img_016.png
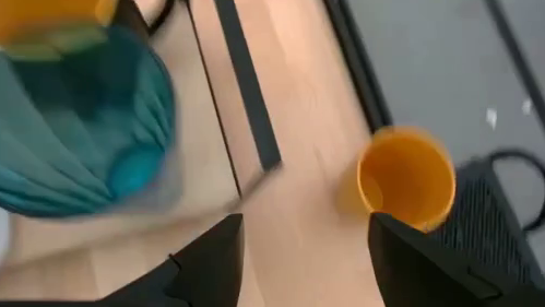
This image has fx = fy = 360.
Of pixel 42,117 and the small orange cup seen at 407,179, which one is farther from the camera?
small orange cup seen at 407,179
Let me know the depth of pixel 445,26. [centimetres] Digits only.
141.9
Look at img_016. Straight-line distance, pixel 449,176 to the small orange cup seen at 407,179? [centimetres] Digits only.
5.4
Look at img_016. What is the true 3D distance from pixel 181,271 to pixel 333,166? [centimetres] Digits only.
31.6
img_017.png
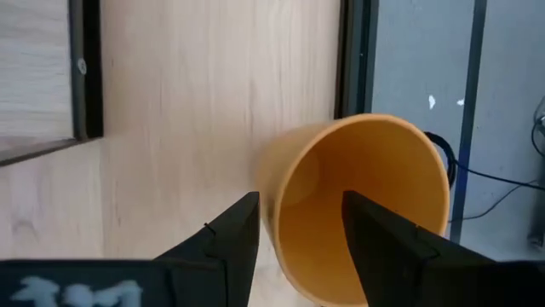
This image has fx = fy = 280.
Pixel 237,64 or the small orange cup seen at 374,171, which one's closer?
small orange cup seen at 374,171
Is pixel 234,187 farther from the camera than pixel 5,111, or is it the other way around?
pixel 234,187
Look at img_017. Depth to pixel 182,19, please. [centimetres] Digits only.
17.9
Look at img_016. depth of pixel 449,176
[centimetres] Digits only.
27.0
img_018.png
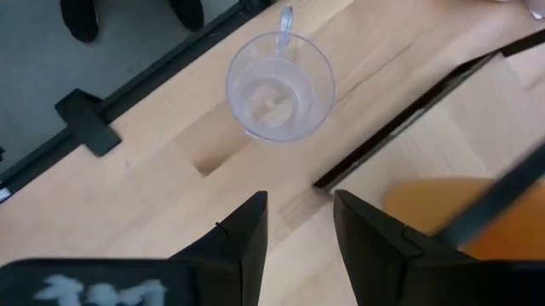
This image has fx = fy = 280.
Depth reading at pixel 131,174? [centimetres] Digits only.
25.4
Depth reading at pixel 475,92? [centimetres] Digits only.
23.9
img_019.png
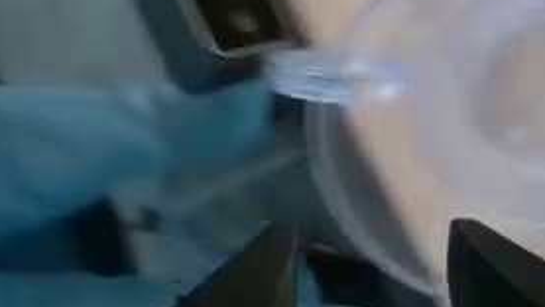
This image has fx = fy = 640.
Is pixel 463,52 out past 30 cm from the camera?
no
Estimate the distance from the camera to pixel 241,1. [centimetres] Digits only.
22.9
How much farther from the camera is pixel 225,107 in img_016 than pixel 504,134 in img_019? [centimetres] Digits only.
16.4
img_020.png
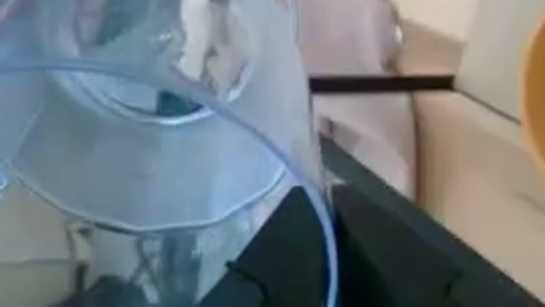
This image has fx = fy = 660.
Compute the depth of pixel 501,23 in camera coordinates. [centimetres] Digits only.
34.1
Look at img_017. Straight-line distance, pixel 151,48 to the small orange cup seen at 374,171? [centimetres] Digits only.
15.6
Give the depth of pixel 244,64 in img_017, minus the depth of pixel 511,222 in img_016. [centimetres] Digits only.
-48.2
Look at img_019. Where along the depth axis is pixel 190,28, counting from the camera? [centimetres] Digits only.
21.7
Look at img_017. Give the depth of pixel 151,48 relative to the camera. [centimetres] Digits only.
17.6
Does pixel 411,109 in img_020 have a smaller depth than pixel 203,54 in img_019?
no
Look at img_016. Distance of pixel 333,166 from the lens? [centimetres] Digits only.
37.2
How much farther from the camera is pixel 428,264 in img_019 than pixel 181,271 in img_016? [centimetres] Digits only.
17.3
